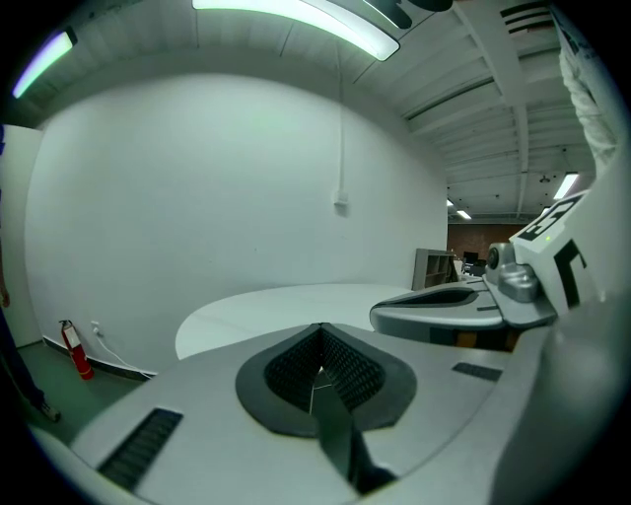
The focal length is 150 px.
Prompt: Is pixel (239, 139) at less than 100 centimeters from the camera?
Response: Yes

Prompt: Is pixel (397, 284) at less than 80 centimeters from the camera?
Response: No

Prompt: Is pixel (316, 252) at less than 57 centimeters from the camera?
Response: No

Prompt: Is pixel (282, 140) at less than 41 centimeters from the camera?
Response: No

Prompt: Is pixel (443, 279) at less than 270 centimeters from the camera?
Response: Yes

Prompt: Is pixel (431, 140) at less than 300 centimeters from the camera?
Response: Yes

